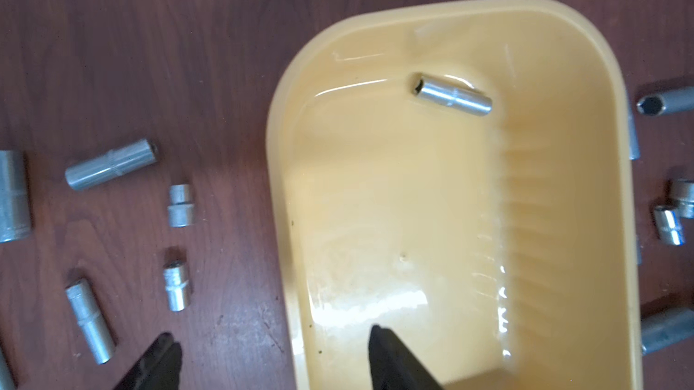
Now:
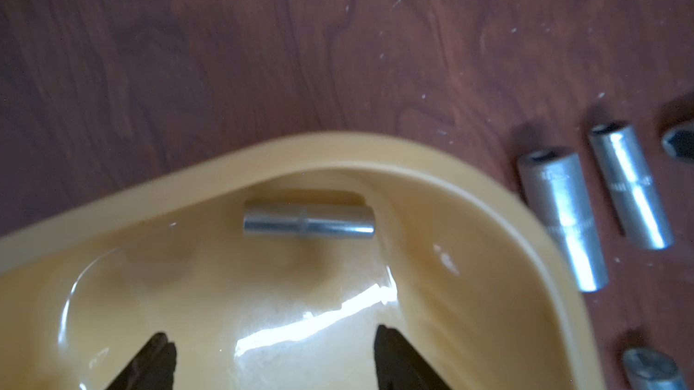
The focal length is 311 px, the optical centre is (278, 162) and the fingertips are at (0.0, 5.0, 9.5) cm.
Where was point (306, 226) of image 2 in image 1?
[454, 99]
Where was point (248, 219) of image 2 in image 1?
[423, 87]
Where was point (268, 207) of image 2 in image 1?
[433, 85]
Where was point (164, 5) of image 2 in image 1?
out of view
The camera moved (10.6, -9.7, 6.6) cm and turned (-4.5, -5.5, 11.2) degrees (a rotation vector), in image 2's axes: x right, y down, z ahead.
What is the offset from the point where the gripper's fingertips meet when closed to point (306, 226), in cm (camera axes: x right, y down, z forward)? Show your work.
Same point in image 1: (454, 99)
Lens distortion: small
With the camera's turn undone = (454, 99) rotated by (4.5, 5.5, -11.2) degrees = (481, 29)
Disparity in y = 29 - 226 = -197 px
Pixels from centre = 29 - 162 = -133 px
Depth = (focal length · move down - pixels from centre · move ahead) / disparity = (311 · (-9.7) - (-133) · 6.6) / (-197) = (-3016.7 - (-877.8)) / (-197) = -2138.9 / (-197) = 10.9 cm
Right of the camera = (x - centre x) · depth / focal length = (306 - 278) · 10.9 / 311 = 1.0 cm
Down from the camera = (y - centre y) · depth / focal length = (226 - 162) · 10.9 / 311 = 2.2 cm
From the fingertips = (right, down, depth) - fingertips = (1.0, 2.2, 10.9) - (0.0, 5.0, 9.5) = (1.0, -2.8, 1.4) cm
Between the fingers? no
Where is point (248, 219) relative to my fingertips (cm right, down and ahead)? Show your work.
Same point in image 1: (423, 87)
Lens distortion: small
With the camera's turn undone = (423, 87) rotated by (4.5, 5.5, -11.2) degrees = (444, 24)
Disparity in x = 444 - 248 = 196 px
Pixels from centre = 444 - 278 = 166 px
Depth = (focal length · move right - pixels from centre · move ahead) / disparity = (311 · 10.6 - 166 · 6.6) / 196 = (3296.6 - 1095.6) / 196 = 2201 / 196 = 11.2 cm
Right of the camera ≈ -1.1 cm
Down from the camera ≈ 1.9 cm
From the fingertips = (right, down, depth) - fingertips = (-1.1, 1.9, 11.2) - (0.0, 5.0, 9.5) = (-1.1, -3.1, 1.7) cm
Between the fingers? no
